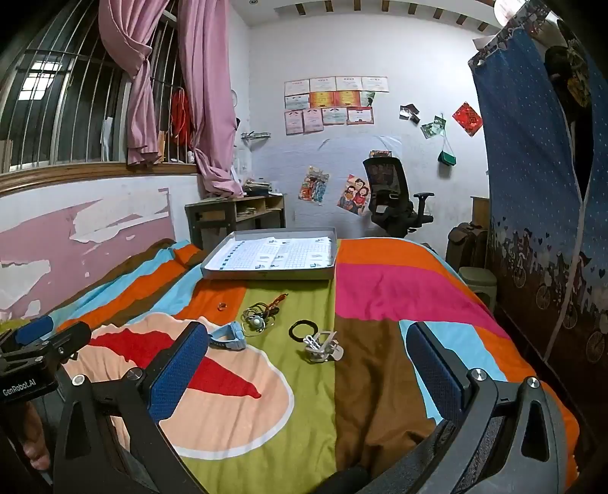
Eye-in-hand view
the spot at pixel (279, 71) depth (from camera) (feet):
7
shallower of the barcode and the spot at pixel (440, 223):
Not in this picture
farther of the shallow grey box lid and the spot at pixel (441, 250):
spot at pixel (441, 250)
